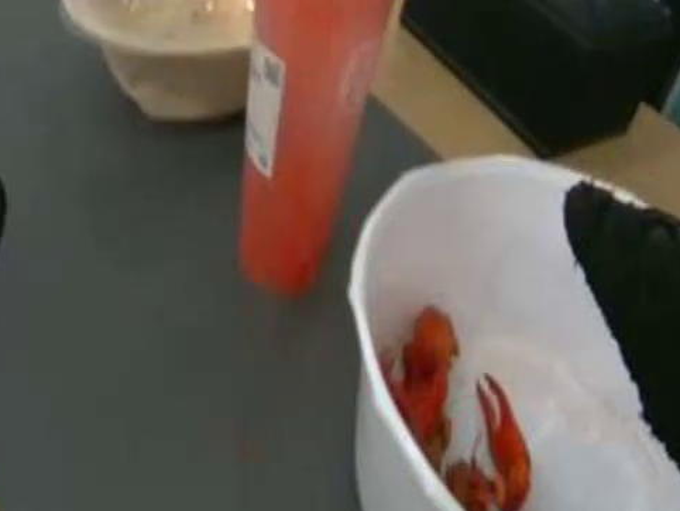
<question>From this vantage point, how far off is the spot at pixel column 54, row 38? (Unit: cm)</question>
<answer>55.2</answer>
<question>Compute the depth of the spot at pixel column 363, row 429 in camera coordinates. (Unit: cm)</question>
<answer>34.8</answer>
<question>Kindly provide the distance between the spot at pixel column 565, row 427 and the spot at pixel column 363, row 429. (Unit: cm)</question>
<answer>15.2</answer>
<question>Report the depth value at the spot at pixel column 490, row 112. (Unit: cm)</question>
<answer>65.8</answer>
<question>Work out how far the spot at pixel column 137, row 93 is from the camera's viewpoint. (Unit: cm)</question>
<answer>49.3</answer>
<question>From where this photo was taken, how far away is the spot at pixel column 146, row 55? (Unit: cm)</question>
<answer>46.0</answer>
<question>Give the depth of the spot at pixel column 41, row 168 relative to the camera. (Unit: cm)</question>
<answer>45.6</answer>
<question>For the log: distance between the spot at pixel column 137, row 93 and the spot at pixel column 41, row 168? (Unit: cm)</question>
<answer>8.3</answer>
